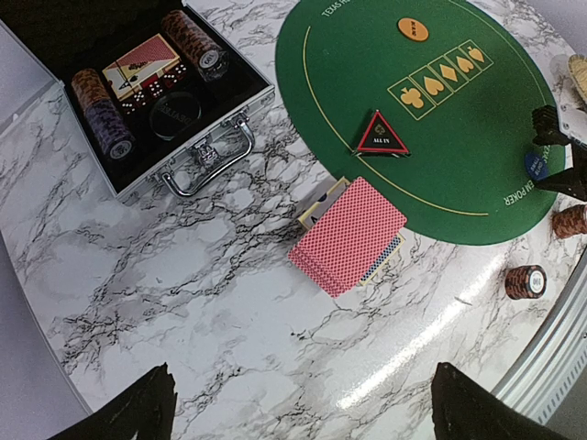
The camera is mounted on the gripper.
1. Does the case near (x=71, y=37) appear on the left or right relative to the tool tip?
Left
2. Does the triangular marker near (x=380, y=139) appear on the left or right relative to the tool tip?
Right
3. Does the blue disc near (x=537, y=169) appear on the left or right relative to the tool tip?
Right
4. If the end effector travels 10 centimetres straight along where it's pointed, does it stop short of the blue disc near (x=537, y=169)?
Yes
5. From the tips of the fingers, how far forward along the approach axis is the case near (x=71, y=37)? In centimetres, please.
25.4 centimetres
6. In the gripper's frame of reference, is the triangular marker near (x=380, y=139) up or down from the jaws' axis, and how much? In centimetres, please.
3.8 centimetres up
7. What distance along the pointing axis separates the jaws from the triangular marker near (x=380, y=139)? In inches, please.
10.9 inches
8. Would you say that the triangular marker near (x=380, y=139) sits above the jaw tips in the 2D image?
Yes
